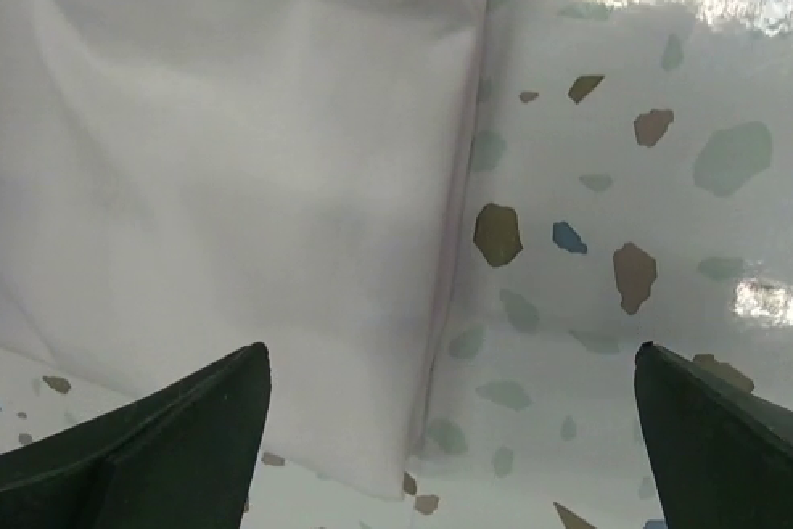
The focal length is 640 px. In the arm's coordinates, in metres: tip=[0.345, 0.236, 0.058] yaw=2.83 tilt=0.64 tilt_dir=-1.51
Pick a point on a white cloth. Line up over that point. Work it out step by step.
White cloth: at (203, 90)
Spot straight below the gripper: (494, 301)
Gap right in the image ≈ -0.092 m
Gap up in the image ≈ 0.063 m
Image right, in the arm's axes = (cos(yaw), sin(yaw)) = (cos(2.83), sin(2.83)) = (-0.952, 0.307)
Image up, in the arm's axes = (-sin(yaw), cos(yaw)) = (-0.307, -0.952)
Move = gap right · image right + gap up · image up = -0.092 · (-0.952, 0.307) + 0.063 · (-0.307, -0.952) = (0.068, -0.088) m
New position = tip + move = (0.345, 0.236) + (0.068, -0.088) = (0.413, 0.148) m
Length of the move = √(0.068² + (-0.088)²) = 0.111 m
Lined up before moving (within 0.02 m)? 0.111 ≥ 0.02, so no
